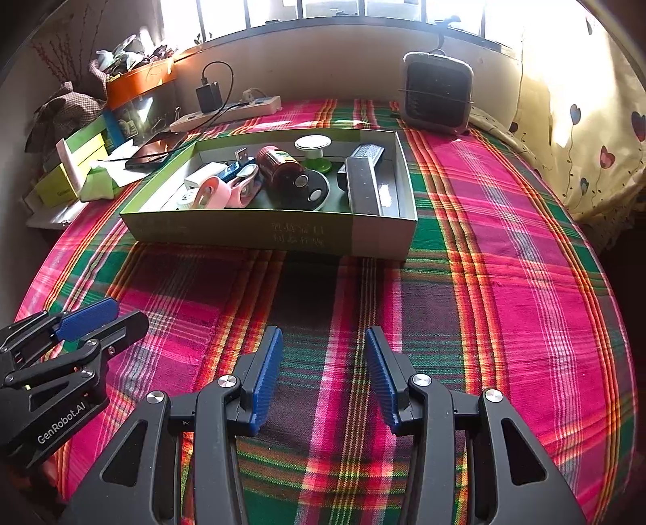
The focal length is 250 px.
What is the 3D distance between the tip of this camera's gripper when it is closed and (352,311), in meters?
0.02

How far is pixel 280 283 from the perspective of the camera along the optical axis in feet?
0.51

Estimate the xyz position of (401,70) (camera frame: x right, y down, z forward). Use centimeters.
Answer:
(12.4, -31.0, 27.6)

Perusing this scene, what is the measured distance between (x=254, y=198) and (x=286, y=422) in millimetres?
180

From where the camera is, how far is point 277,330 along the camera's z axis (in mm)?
112

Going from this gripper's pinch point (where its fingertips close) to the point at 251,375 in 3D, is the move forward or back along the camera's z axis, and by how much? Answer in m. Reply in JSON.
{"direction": "back", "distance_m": 0.048}

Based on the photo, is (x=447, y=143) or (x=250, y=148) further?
(x=447, y=143)

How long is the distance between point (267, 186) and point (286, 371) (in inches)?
5.98

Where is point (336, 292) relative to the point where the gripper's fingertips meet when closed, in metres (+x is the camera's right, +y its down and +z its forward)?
(0.008, -0.024, 0.018)

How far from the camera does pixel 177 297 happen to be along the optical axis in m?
0.15

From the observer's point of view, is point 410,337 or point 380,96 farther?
point 380,96

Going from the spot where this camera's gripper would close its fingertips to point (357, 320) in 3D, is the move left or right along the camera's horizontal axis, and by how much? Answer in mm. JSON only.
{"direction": "right", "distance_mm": 19}

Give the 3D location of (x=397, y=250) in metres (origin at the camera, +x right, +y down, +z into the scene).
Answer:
(0.048, -0.013, 0.153)

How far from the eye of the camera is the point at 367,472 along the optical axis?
0.275ft

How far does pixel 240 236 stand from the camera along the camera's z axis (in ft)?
0.54

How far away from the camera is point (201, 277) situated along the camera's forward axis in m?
0.16

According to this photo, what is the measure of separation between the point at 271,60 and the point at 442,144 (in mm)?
461

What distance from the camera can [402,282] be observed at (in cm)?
14.8

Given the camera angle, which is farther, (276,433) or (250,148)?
(250,148)

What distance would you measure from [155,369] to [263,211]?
4.71 inches

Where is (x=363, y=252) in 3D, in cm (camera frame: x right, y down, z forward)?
(2.7, -1.2, 15.9)

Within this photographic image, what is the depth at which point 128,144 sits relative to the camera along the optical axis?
0.991 ft

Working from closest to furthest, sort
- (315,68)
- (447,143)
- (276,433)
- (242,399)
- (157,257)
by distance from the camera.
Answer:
(242,399) → (276,433) → (157,257) → (447,143) → (315,68)

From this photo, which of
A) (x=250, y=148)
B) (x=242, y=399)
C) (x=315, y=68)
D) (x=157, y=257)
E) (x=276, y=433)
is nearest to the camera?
(x=242, y=399)

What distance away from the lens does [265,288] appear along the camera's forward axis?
15.2 centimetres

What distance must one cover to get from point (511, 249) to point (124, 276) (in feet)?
1.08

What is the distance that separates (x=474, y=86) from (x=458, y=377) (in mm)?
605
